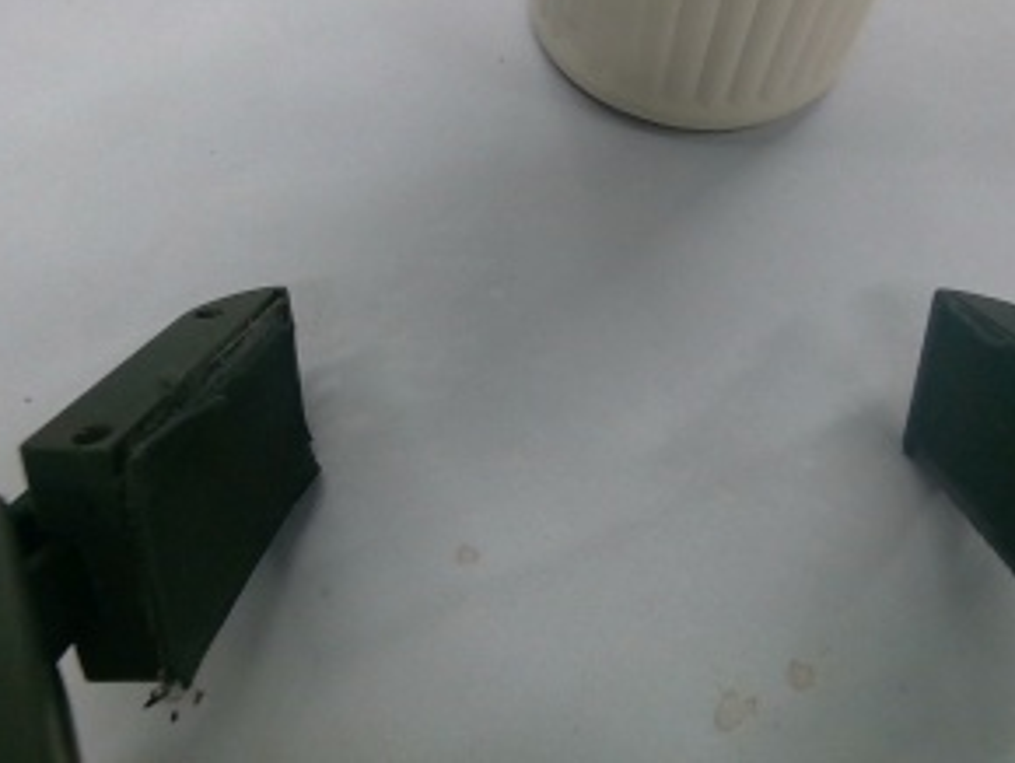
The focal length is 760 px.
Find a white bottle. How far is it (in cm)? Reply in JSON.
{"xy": [698, 15], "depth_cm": 10.6}
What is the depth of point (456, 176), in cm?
12.1
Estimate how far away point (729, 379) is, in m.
0.108
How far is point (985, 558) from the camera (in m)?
0.098
